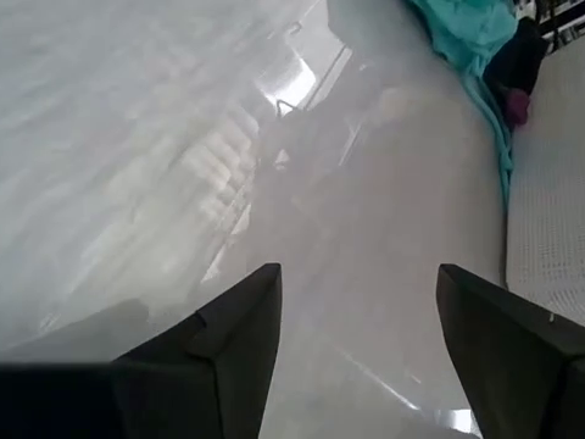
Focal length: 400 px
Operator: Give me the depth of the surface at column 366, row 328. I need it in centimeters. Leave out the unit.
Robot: 20.3
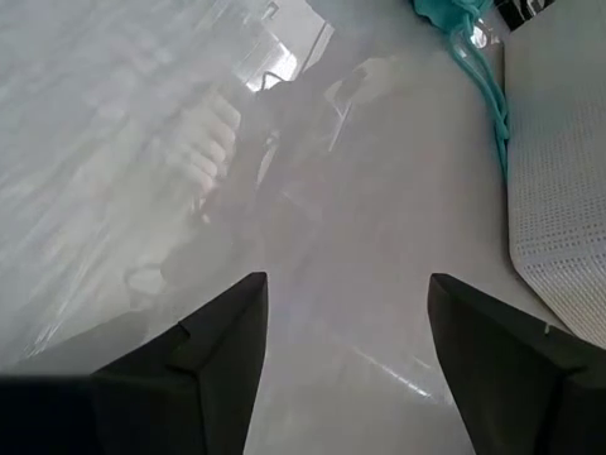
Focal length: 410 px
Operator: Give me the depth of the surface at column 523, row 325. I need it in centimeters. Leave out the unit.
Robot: 7.3
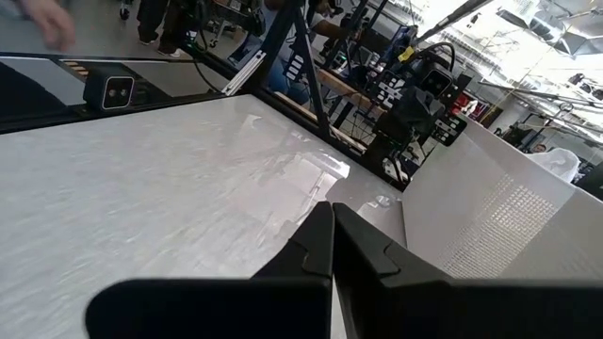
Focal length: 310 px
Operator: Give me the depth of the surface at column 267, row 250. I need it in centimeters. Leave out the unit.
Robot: 32.2
